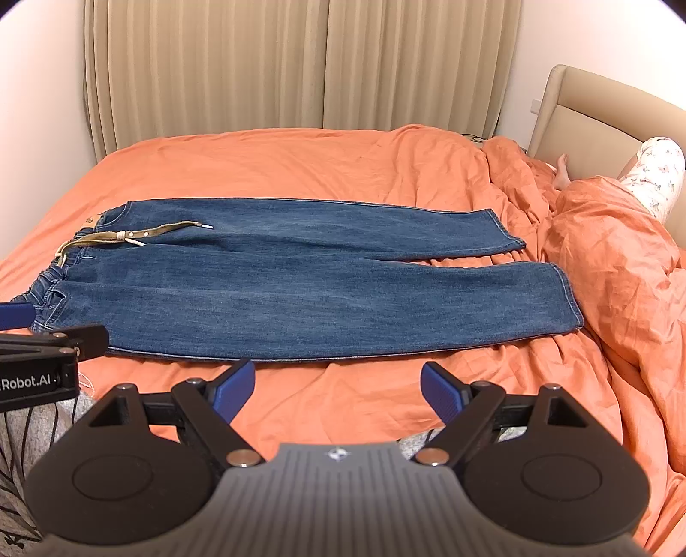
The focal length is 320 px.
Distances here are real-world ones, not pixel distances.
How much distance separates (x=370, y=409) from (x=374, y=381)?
42mm

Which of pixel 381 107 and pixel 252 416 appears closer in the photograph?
pixel 252 416

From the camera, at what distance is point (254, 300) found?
0.44 meters

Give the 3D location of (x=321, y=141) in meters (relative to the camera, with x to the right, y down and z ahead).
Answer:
(-0.091, -0.505, 1.001)

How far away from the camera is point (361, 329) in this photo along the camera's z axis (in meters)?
0.43

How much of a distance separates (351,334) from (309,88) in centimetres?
152.7

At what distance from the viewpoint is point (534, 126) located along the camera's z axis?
4.696 feet

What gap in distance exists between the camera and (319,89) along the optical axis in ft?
4.86

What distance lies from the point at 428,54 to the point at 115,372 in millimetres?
2004

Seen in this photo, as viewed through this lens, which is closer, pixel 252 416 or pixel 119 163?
pixel 252 416

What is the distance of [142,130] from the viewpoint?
1315 mm

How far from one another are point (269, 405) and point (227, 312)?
152 millimetres

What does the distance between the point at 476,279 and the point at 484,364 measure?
16.8 cm

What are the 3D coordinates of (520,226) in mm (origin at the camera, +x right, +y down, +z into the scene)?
(417, -155, 688)

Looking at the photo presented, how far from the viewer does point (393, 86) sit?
152.9 centimetres

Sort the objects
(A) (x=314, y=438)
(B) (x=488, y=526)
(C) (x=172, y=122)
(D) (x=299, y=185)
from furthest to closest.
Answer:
(C) (x=172, y=122)
(D) (x=299, y=185)
(A) (x=314, y=438)
(B) (x=488, y=526)

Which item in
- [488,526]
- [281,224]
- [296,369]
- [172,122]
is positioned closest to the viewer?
[488,526]

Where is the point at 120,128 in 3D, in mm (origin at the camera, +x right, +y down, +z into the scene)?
(-1252, -894, 1259)

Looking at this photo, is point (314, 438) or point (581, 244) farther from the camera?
point (581, 244)

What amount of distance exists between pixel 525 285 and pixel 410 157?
601 mm

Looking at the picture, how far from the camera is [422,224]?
67.5 centimetres

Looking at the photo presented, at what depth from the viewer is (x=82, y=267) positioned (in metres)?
0.44

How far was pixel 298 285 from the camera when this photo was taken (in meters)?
0.48
